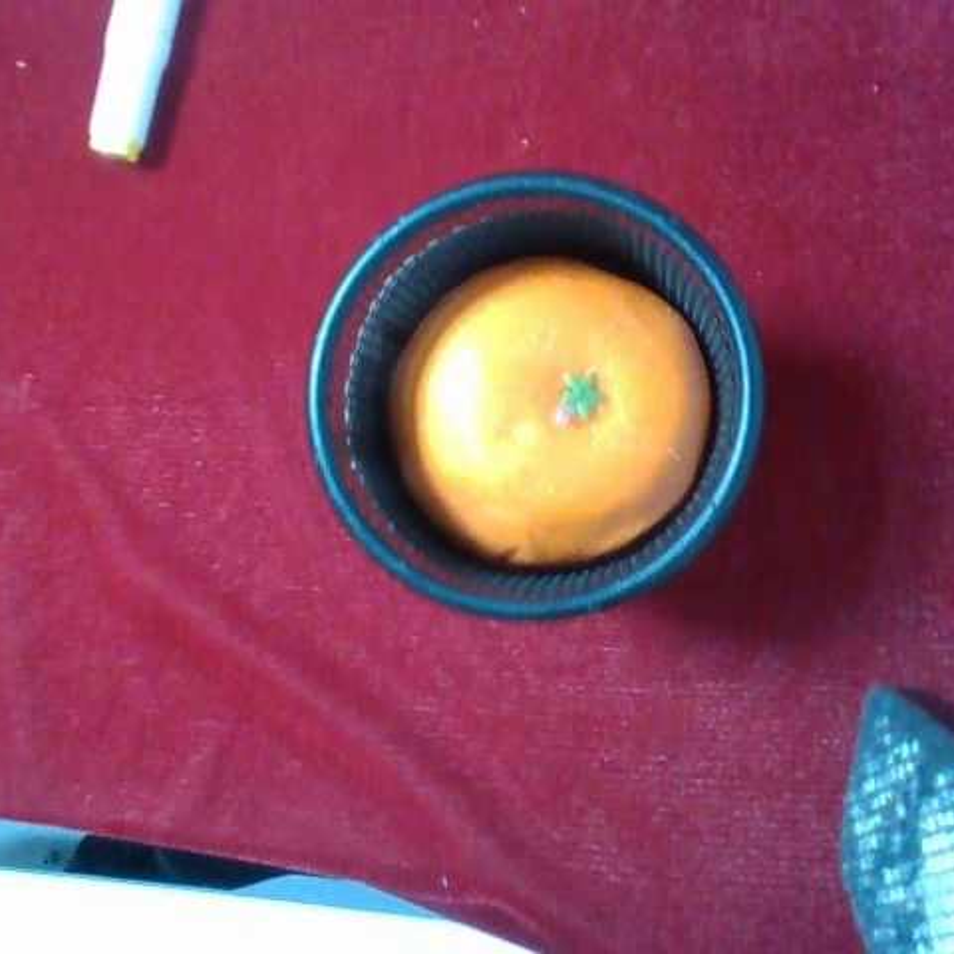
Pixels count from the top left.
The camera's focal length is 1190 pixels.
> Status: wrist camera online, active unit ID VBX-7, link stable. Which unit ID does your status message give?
Unit ID VBX-7
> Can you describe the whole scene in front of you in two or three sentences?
A dark, round, open-topped container stands on a deep red cloth with an orange fruit inside it. Part of a white stick-like object with a yellowish end is at the upper left, and part of a teal-grey textured object is at the lower right. Beyond the cloth's edge at the lower left there is a bright white area.
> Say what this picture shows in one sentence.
An orange fruit with a small green star-shaped stem spot sits inside a dark round container on a deep red cloth.
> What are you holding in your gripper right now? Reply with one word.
Nothing
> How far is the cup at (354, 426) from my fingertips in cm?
roughly 15.0 cm
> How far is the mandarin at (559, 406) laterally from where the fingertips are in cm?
4.6 cm right, roughly.
